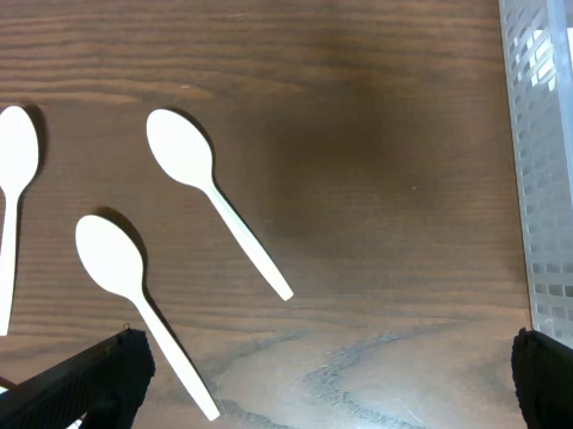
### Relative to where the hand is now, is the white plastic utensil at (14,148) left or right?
left

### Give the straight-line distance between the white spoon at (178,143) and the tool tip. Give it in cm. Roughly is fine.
24 centimeters

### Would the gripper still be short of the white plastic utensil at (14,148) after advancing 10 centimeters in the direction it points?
yes

